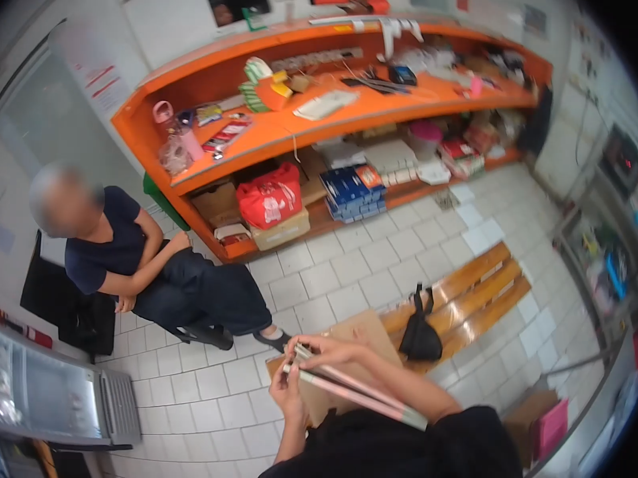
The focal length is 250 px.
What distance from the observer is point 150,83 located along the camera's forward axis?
734mm

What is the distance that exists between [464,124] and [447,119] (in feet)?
0.44

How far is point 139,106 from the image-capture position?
2.333 feet

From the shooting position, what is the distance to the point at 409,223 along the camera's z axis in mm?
1453

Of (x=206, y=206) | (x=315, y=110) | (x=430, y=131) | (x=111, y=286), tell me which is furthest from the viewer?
(x=430, y=131)

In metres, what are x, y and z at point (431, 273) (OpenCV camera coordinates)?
(0.638, 0.190, 1.277)

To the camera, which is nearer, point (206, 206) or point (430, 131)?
point (206, 206)

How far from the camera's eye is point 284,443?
0.31 meters

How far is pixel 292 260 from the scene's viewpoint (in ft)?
4.73

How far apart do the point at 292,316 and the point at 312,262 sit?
0.34 m

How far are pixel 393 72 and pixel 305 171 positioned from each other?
0.80 metres

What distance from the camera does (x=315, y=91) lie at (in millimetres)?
1085

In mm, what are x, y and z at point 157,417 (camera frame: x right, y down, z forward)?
(-893, 1027, 889)

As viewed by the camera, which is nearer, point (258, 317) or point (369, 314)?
point (369, 314)

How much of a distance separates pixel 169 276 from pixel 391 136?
4.946ft

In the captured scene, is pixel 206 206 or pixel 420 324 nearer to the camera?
pixel 420 324

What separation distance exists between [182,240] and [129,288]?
0.27 m

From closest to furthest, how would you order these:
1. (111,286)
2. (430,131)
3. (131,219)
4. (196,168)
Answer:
1. (111,286)
2. (131,219)
3. (196,168)
4. (430,131)

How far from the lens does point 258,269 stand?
1.42 meters

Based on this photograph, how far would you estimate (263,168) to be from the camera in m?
1.27

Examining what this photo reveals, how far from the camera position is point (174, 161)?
790mm

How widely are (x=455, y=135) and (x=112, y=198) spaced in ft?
6.33

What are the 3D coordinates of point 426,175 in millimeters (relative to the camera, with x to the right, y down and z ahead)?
(713, -418, 1473)
